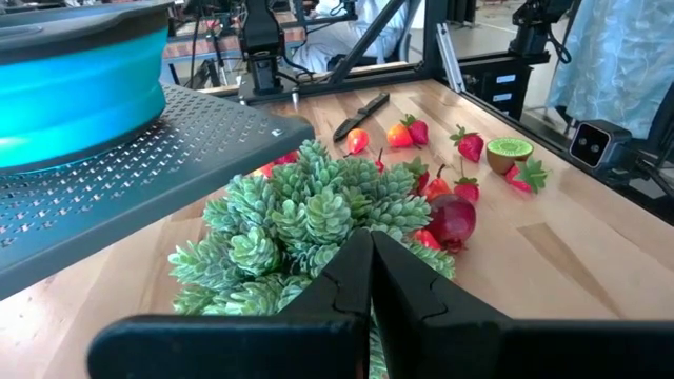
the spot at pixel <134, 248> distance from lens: 38.2 cm.
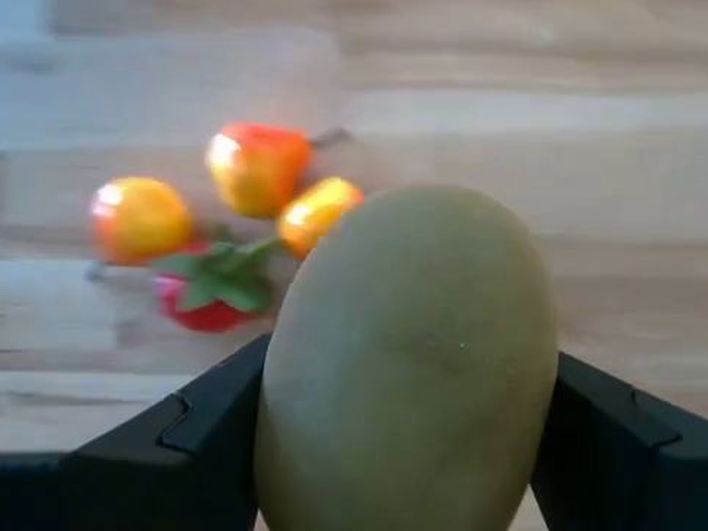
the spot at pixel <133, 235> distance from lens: 15.8 cm.
